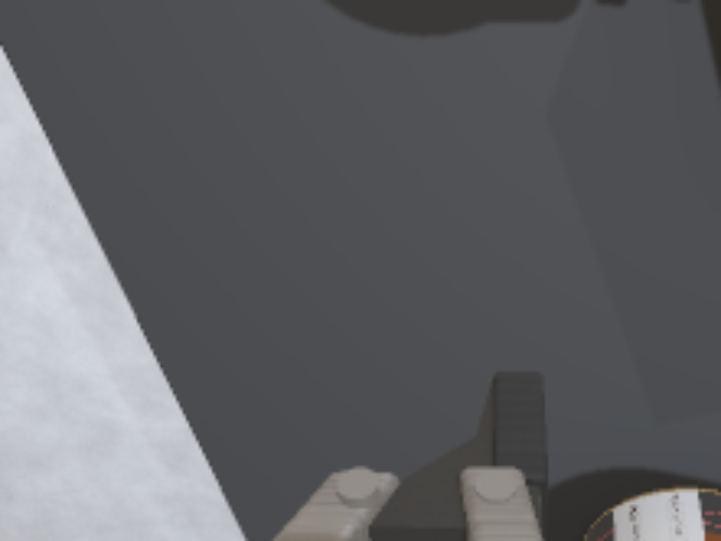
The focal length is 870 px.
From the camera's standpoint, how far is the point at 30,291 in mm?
1308

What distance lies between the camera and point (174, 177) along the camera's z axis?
25.2 centimetres

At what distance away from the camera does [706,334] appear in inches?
9.83

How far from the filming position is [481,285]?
255 mm

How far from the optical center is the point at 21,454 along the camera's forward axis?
1.534 meters

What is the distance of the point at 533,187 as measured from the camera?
232 mm

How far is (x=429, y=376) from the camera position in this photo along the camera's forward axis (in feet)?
0.917

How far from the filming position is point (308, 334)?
27.8cm

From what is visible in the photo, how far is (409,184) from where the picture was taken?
23.9cm
